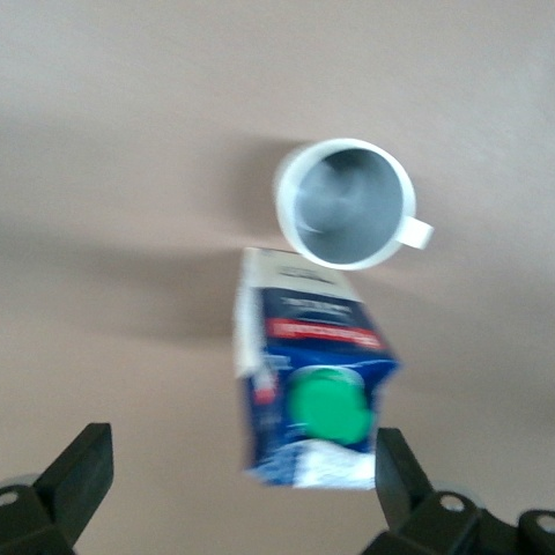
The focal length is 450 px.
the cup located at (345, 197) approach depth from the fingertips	8.7 in.
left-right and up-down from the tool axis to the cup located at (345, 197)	Right by 2.8 in; up by 4.5 in.
